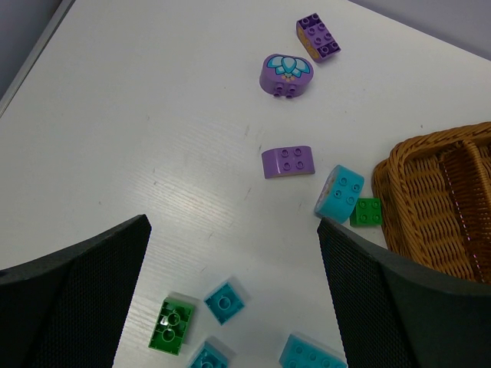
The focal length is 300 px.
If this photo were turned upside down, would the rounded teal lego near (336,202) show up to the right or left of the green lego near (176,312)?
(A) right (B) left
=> B
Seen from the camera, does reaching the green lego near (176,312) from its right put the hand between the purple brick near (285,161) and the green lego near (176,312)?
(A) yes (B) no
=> A
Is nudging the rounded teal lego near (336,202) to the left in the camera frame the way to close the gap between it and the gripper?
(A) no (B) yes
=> B
